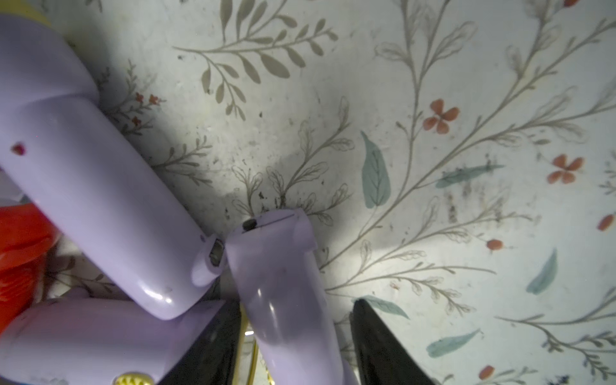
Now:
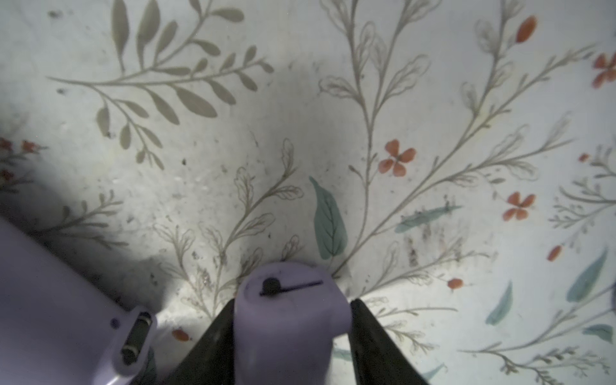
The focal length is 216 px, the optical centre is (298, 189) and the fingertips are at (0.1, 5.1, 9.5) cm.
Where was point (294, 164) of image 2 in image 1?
[348, 119]
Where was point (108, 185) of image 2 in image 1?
[203, 132]
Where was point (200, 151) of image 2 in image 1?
[274, 106]
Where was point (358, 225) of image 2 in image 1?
[401, 178]
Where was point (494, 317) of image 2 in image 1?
[536, 286]
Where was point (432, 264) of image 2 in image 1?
[471, 222]
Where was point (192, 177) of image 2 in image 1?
[265, 128]
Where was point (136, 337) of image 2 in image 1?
[217, 251]
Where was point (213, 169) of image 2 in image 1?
[282, 121]
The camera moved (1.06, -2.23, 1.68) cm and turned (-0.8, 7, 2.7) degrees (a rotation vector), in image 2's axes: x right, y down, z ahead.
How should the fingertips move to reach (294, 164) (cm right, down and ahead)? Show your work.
Same point in image 1: (348, 119)
Lens distortion: small, but non-square pixels can throw off triangulation
Depth ≈ 8.0 cm
Right of the camera = (x − centre x) × depth ÷ focal length = (294 − 298) × 8.0 ÷ 216 = -0.1 cm
Down from the camera = (y − centre y) × depth ÷ focal length = (164 − 189) × 8.0 ÷ 216 = -0.9 cm
From the fingertips = (right, down, depth) − fingertips = (-0.1, -0.9, 8.0) − (0.1, 5.1, 9.5) = (-0.2, -6.0, -1.5) cm
If I closed now, would that point be between the fingertips? no
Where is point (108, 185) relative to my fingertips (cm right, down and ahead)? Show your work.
Same point in image 1: (203, 132)
Lens distortion: small
With the camera's turn undone = (203, 132) rotated by (0.8, -7, -2.7) degrees = (166, 130)
Shift in x = 166 − 108 = 58 px
Pixels from centre = 166 − 298 = -132 px
Depth = (focal length × move right − pixels from centre × move ahead) ÷ shift = (216 × 1.06 − (-132) × 1.68) ÷ 58 = (228.96 − (-221.76)) ÷ 58 = 450.72 ÷ 58 = 7.8 cm
Right of the camera = (x − centre x) × depth ÷ focal length = (108 − 298) × 7.8 ÷ 216 = -6.9 cm
Down from the camera = (y − centre y) × depth ÷ focal length = (185 − 189) × 7.8 ÷ 216 = -0.1 cm
From the fingertips = (right, down, depth) − fingertips = (-6.9, -0.1, 7.8) − (0.1, 5.1, 9.5) = (-7.0, -5.2, -1.7) cm
If I closed now, would that point be between the fingertips? no
